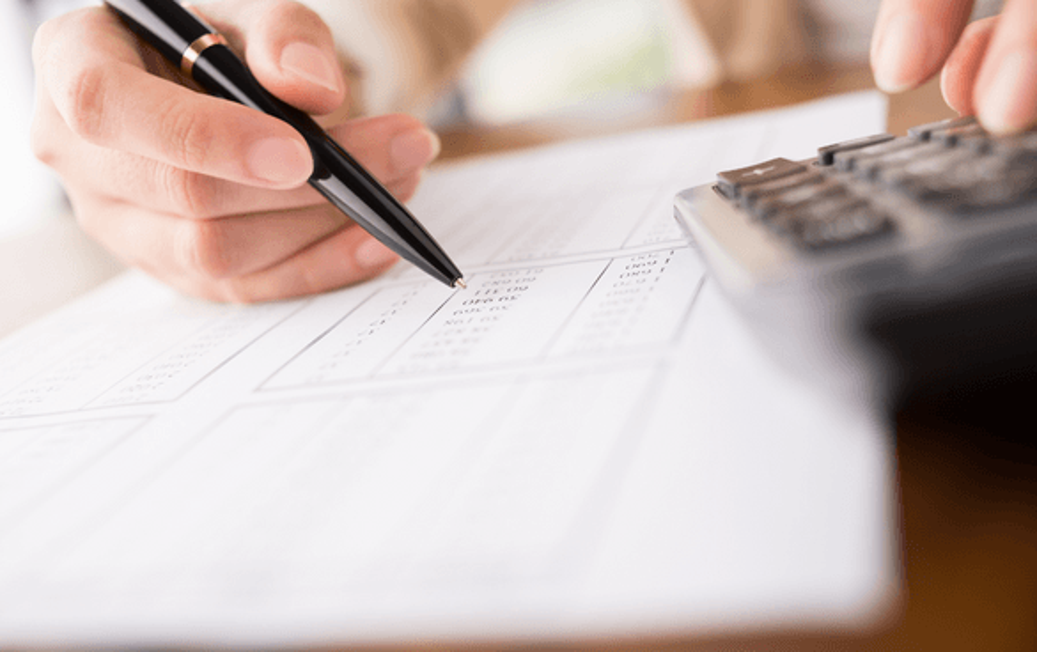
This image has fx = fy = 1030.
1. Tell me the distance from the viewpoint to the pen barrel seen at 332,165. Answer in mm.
Around 208 mm.
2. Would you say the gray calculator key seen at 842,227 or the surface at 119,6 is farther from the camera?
The surface at 119,6.
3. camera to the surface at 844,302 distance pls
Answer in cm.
Around 13.0 cm.
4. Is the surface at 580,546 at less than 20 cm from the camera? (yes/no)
Yes.
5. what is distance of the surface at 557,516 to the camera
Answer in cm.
Around 12.6 cm.
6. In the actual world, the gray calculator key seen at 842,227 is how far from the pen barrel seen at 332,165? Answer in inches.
Around 4.2 in.
